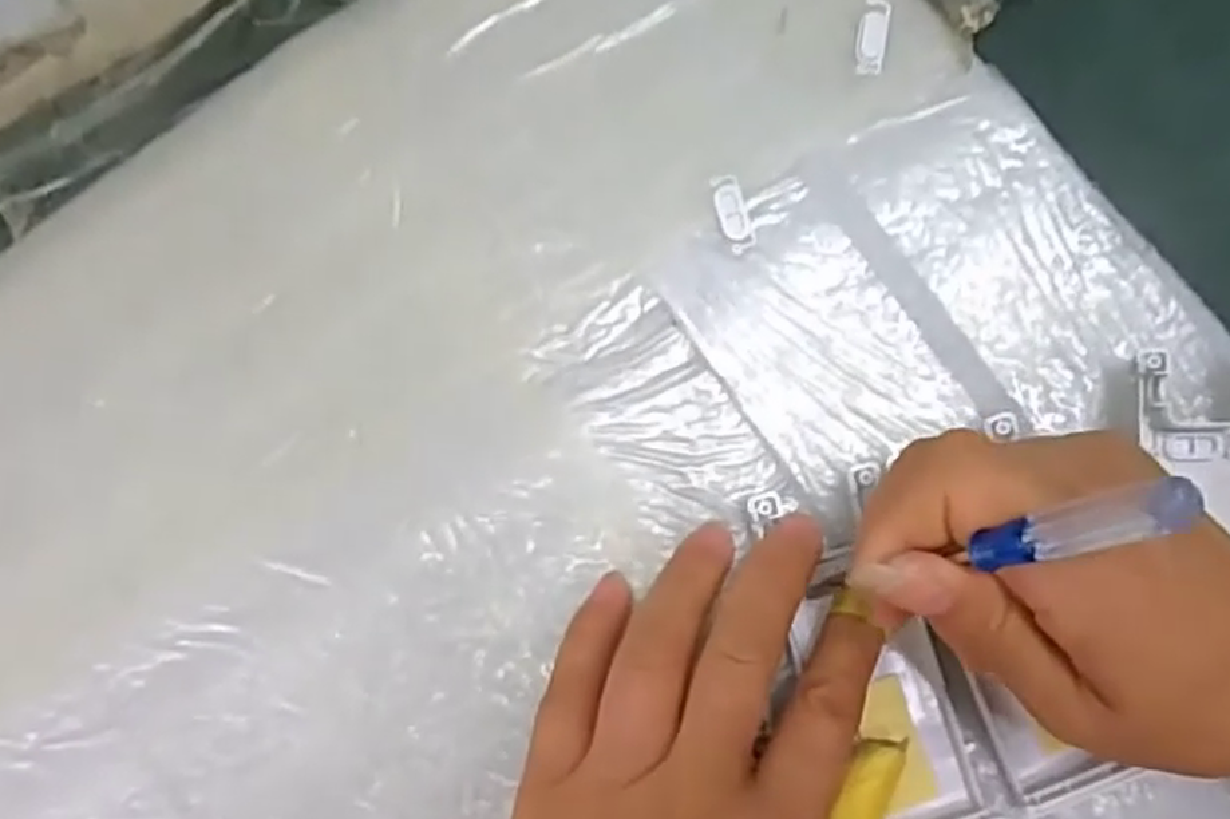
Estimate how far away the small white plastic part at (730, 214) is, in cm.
30.2
